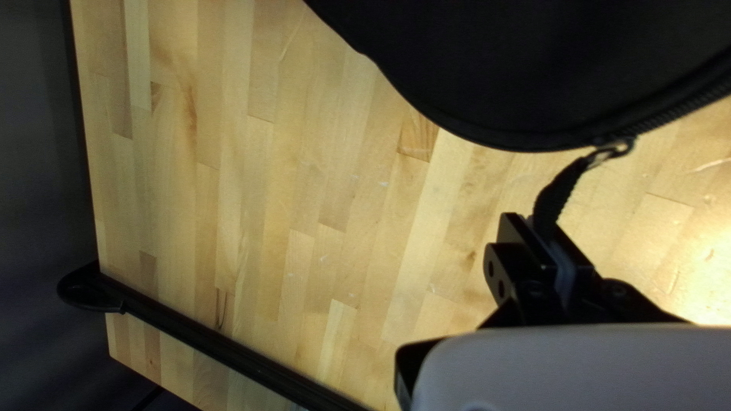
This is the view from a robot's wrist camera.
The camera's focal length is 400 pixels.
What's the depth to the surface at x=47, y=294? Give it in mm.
About 628 mm.

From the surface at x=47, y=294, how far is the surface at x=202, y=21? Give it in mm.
Around 541 mm.

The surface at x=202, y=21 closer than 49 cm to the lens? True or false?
true

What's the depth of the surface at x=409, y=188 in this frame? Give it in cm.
I'd estimate 32.2 cm.

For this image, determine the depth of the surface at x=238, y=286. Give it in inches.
Somewhere near 17.4 in.

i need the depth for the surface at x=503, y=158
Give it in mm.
Roughly 286 mm from the viewpoint.

